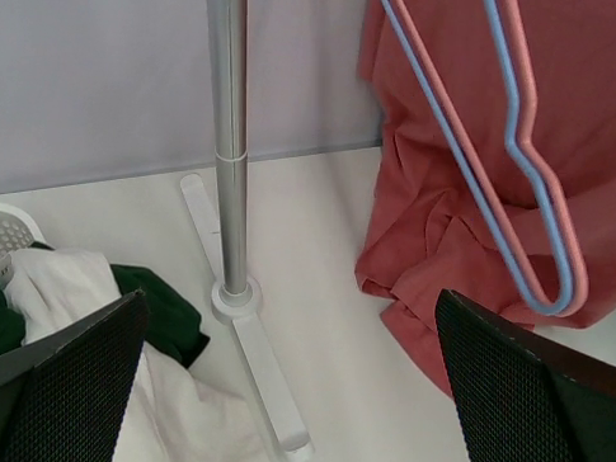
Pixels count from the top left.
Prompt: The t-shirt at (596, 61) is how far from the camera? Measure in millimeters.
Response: 470

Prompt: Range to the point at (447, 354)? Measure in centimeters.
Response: 14.3

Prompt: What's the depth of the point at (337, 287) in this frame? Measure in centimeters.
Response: 58.2

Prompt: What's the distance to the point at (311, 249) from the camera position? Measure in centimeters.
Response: 61.0

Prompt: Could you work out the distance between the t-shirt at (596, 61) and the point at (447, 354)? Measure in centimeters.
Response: 44.4

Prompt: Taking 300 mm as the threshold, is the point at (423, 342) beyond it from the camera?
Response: yes

